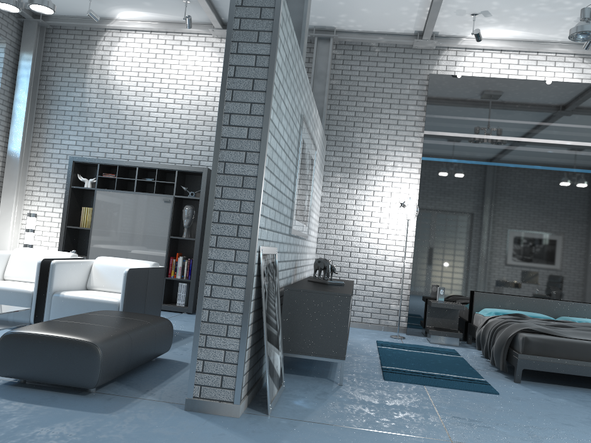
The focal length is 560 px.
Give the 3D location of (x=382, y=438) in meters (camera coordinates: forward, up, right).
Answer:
(3.05, -1.18, 0.47)

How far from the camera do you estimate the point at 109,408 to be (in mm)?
3101

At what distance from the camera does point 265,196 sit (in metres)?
3.37

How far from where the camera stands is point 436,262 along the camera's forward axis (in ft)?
24.1

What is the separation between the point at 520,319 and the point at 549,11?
11.7 ft

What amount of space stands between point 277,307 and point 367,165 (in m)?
4.21

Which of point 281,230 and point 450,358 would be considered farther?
point 450,358

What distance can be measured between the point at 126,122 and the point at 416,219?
4.36 metres

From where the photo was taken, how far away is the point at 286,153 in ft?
13.4

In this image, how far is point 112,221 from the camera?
7.42 m

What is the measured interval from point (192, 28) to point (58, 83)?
2.21m

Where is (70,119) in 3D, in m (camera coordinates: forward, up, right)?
(8.20, 1.50, -3.32)

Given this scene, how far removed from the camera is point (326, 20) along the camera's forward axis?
731 centimetres

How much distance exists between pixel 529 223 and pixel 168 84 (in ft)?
17.5

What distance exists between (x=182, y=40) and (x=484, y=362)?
5900 millimetres

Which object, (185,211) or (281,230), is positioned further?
(185,211)

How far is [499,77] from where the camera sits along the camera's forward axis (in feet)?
24.2

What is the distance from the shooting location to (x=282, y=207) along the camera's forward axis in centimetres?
412

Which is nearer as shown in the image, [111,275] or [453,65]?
[111,275]

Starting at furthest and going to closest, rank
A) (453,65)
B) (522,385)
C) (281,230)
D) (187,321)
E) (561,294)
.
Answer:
1. (453,65)
2. (561,294)
3. (187,321)
4. (522,385)
5. (281,230)

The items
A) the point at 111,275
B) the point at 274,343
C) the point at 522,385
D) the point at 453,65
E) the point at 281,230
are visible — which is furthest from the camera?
the point at 453,65

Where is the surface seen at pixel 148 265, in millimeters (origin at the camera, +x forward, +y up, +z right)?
(5596, -445, -1477)

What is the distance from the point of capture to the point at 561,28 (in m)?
6.87
